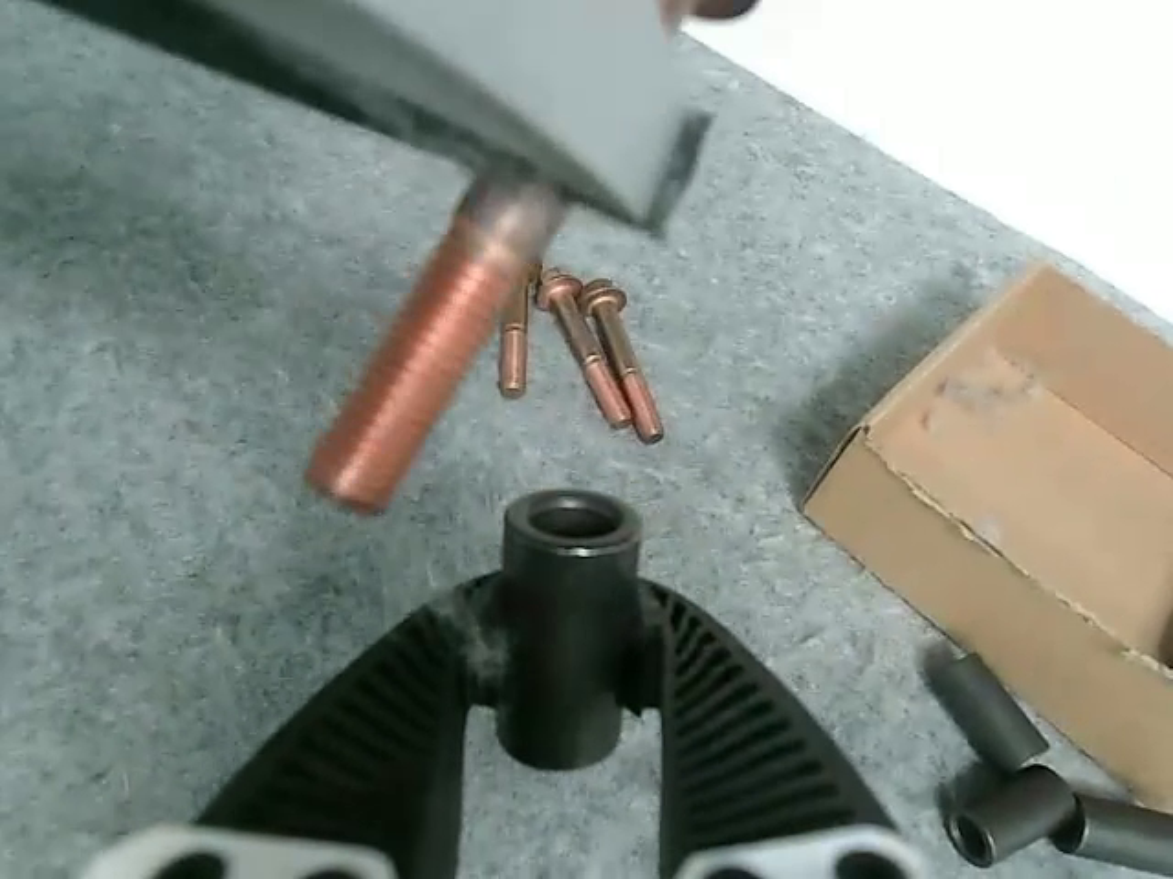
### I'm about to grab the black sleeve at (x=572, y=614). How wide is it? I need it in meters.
0.019 metres

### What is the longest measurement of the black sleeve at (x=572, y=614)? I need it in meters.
0.038 metres

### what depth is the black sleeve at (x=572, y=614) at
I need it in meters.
0.105 metres

